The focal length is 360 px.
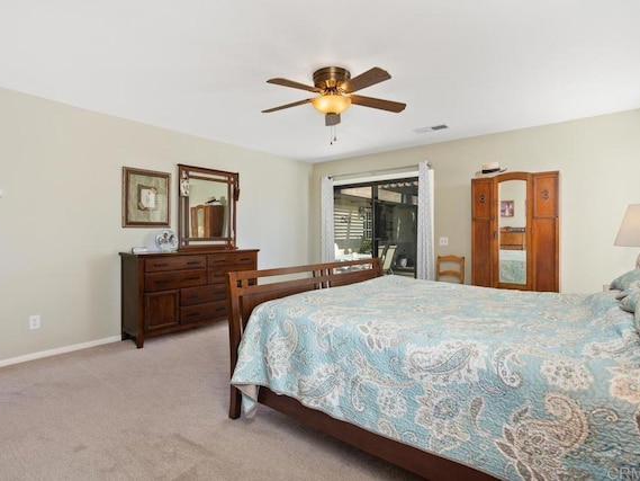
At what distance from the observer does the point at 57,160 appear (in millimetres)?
3256

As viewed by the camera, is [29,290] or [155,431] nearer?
[155,431]

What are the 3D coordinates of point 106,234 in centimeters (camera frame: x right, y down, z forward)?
(-220, -6, 362)

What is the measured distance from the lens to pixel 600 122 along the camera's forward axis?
12.4 ft

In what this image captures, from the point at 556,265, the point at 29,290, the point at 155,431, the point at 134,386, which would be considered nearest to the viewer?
the point at 155,431

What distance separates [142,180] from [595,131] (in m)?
4.79

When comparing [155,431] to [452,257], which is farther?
[452,257]

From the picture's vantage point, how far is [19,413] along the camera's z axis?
2.16 metres

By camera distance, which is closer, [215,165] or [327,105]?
[327,105]

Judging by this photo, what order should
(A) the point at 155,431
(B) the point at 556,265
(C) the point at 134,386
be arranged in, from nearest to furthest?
(A) the point at 155,431
(C) the point at 134,386
(B) the point at 556,265

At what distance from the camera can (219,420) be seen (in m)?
2.14

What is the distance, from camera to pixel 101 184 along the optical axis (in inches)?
140

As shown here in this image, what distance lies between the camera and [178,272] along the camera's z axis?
3.76 metres

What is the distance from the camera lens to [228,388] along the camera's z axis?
2.61m

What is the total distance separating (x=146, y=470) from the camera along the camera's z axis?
5.52 ft

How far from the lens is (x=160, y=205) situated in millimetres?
4058

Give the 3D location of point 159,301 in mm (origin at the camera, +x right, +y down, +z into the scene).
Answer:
(-1647, 620, 3614)

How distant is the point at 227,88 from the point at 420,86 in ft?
5.25

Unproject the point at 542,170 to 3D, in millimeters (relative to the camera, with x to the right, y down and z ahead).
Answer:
(2444, -768, 4063)

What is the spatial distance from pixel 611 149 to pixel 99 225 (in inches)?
205

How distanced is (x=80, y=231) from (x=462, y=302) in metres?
3.46

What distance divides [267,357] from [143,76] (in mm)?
2341

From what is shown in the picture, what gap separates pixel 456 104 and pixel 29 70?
354cm
